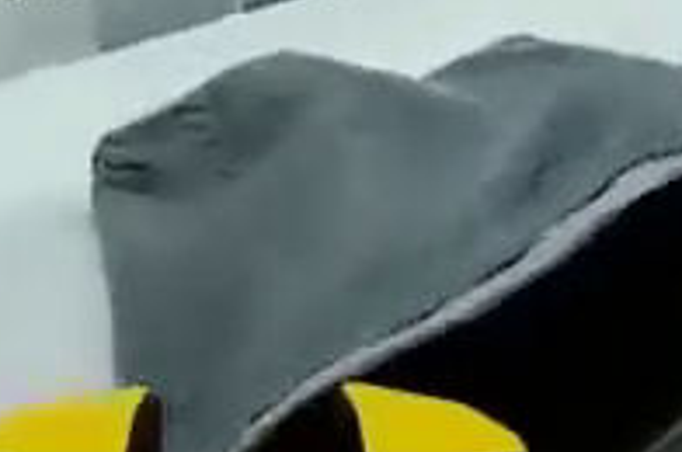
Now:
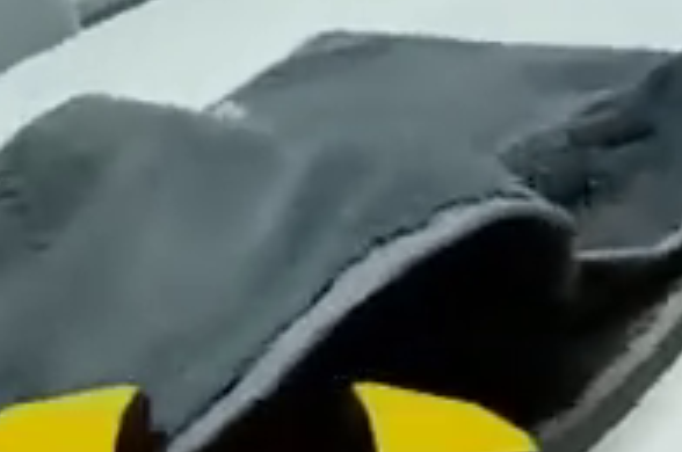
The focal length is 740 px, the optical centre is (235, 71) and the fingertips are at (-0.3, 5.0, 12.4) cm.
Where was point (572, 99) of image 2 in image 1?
out of view
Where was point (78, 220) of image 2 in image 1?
[273, 159]
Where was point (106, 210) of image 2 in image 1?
[304, 153]
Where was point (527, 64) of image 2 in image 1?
out of view
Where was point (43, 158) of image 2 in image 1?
[245, 98]
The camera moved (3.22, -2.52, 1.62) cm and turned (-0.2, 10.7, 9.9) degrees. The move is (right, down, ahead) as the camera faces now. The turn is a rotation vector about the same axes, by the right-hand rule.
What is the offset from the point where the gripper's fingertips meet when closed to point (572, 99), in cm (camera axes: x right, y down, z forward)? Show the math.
Match in image 1: out of view, so can't triangulate
Depth by eye ≈ 27.5 cm
Right of the camera ≈ 13.5 cm
Down from the camera ≈ 1.1 cm
Offset = (right, down, depth) − fingertips = (13.5, 1.1, 27.5) − (-0.3, 5.0, 12.4) = (13.8, -3.9, 15.1) cm
If I closed now, would that point be between the fingertips? no
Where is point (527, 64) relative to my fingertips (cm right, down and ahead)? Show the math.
Match in image 1: out of view, so can't triangulate
Depth by eye ≈ 33.3 cm
Right of the camera ≈ 13.9 cm
Down from the camera ≈ -0.3 cm
Offset = (right, down, depth) − fingertips = (13.9, -0.3, 33.3) − (-0.3, 5.0, 12.4) = (14.2, -5.3, 20.9) cm
If I closed now, would that point be between the fingertips? no
